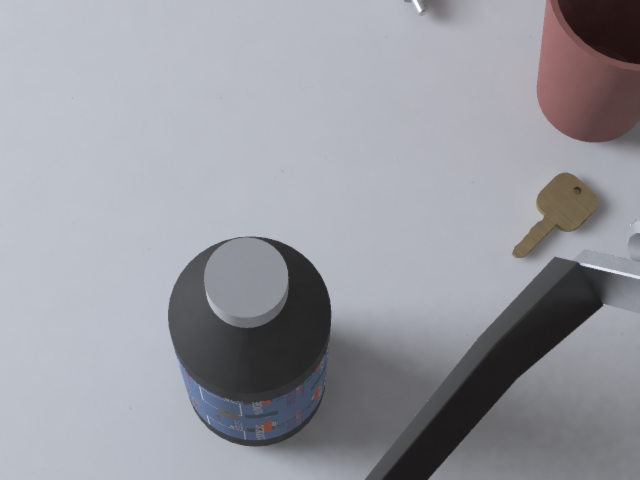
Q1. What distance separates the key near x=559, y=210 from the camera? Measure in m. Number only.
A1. 0.668

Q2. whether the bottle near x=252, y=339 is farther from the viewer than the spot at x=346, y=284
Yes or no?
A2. No

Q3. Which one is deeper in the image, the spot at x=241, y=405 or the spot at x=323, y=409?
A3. spot at x=323, y=409

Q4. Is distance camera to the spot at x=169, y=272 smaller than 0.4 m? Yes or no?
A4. No

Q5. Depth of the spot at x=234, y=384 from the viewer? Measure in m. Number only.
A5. 0.532

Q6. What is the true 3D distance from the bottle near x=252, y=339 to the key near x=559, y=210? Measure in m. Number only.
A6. 0.211

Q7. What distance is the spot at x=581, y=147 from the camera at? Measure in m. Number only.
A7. 0.683

